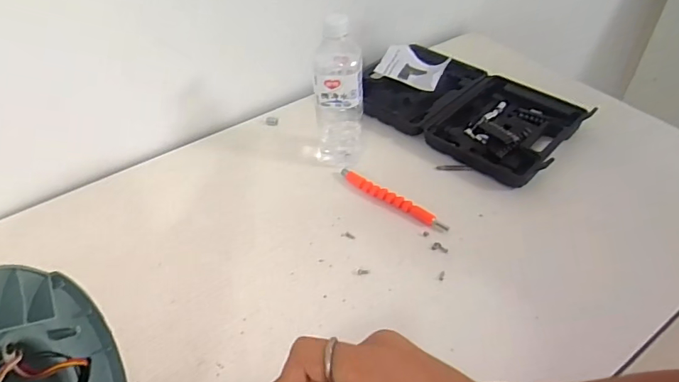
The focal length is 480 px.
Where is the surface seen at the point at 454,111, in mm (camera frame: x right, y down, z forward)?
(175, -120, 723)

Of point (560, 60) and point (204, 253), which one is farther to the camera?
point (560, 60)

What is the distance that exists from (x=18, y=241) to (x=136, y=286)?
0.586 feet

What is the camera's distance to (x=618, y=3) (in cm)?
118.7

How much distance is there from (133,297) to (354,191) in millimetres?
296

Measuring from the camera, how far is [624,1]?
1177 mm

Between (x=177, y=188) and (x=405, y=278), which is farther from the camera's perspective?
(x=177, y=188)

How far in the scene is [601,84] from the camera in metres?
1.33

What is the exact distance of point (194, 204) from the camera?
2.095 feet

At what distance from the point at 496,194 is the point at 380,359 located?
42.8cm

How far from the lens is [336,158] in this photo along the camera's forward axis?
0.69 meters

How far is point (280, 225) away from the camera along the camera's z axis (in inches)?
23.55

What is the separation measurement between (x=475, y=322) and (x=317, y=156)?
0.32 metres

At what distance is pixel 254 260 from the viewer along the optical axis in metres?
0.56

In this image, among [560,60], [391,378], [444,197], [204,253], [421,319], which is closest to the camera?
[391,378]

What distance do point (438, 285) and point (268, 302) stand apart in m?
0.19

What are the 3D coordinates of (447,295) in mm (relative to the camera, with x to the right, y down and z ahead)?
(119, 116, 529)

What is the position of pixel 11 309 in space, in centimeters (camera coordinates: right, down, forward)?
(-22.9, 8.3, 33.4)

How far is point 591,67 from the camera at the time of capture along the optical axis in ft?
4.34

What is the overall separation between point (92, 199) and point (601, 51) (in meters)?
1.27

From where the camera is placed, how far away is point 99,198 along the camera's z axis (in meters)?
0.66

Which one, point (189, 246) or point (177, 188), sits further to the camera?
point (177, 188)

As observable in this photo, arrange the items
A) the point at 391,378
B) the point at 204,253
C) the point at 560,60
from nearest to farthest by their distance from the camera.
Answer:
the point at 391,378 → the point at 204,253 → the point at 560,60
